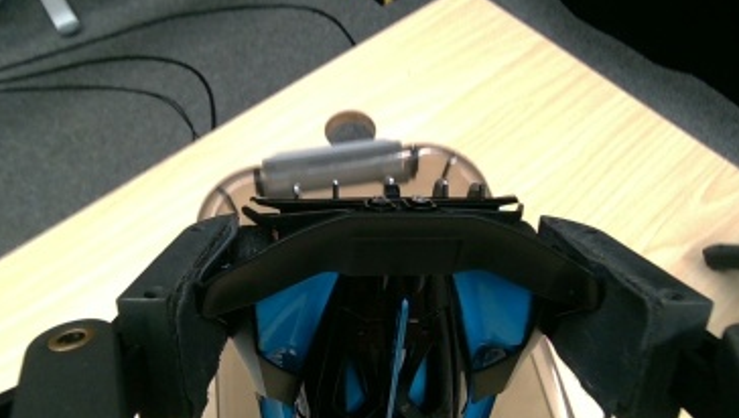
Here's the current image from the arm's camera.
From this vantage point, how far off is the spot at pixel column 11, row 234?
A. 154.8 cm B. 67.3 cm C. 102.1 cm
C
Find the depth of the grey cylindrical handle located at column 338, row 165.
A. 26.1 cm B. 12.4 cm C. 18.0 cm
A
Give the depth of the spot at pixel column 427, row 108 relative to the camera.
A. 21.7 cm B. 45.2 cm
B
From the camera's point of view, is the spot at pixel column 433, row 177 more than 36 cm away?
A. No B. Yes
A
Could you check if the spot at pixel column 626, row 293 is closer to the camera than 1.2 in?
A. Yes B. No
B
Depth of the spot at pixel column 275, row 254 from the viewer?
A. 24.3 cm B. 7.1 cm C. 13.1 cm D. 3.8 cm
B
